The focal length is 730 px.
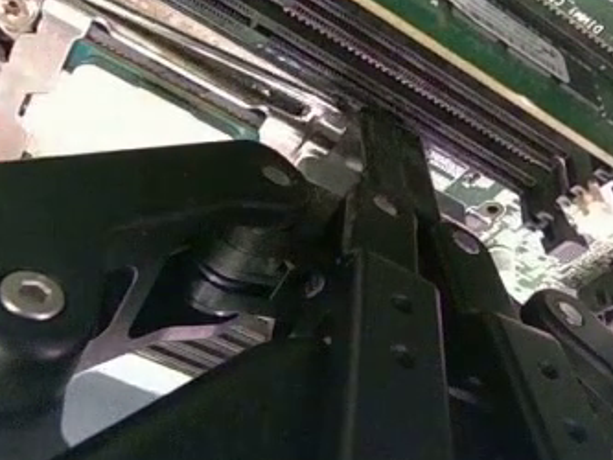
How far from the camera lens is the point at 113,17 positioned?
0.472ft

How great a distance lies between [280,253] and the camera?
11.0 centimetres

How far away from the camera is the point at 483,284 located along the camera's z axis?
11.5cm

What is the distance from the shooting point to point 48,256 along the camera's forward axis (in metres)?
0.078

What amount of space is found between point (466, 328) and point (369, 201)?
2.8cm

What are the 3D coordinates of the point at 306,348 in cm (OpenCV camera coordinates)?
(0.0, 1.4, 8.7)

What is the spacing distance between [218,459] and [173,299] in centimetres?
4.1

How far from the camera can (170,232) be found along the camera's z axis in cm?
9.5

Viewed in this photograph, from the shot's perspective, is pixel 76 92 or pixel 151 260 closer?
pixel 151 260

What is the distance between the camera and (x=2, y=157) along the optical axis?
0.173m

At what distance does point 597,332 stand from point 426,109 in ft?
0.196

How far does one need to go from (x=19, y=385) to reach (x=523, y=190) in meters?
0.123

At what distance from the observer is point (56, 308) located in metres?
0.072

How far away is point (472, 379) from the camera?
0.097 metres

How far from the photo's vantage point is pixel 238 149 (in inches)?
4.63

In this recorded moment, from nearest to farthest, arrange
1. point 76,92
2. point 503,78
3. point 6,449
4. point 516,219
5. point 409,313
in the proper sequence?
1. point 6,449
2. point 409,313
3. point 503,78
4. point 76,92
5. point 516,219

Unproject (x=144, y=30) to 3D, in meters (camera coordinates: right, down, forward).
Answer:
(-0.033, -0.040, 0.146)

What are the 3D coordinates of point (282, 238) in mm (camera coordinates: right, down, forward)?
(-4, 1, 110)

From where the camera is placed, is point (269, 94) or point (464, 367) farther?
point (269, 94)

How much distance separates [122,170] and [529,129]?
0.294 feet

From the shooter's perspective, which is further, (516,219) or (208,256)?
(516,219)

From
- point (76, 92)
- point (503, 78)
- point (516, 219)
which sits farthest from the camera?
point (516, 219)
